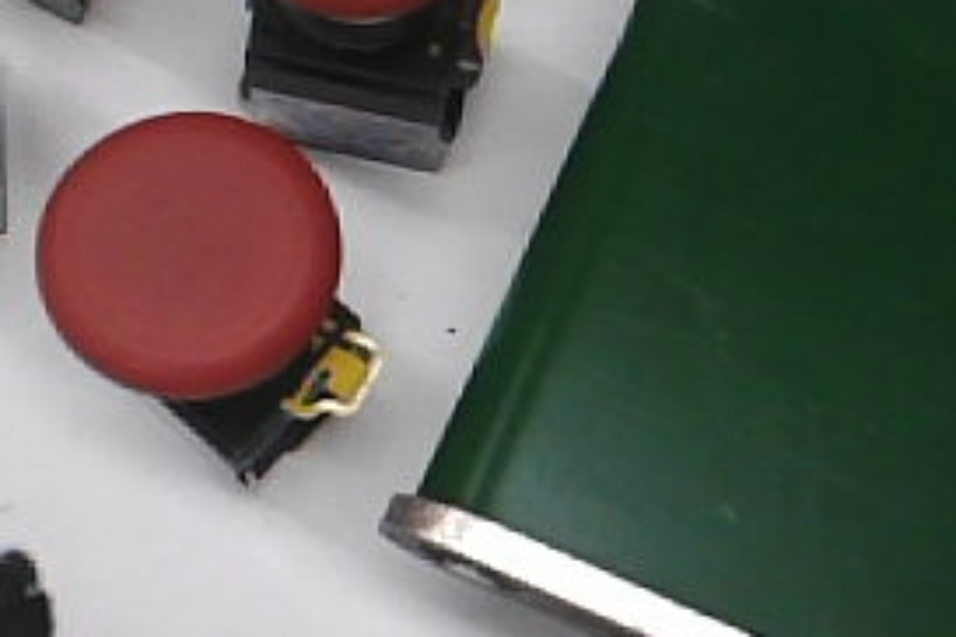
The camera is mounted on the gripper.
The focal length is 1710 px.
The distance between the lens and the big glossy red button cap located at (190, 250) is 22 cm.
The breadth of the big glossy red button cap located at (190, 250) is about 4 cm.
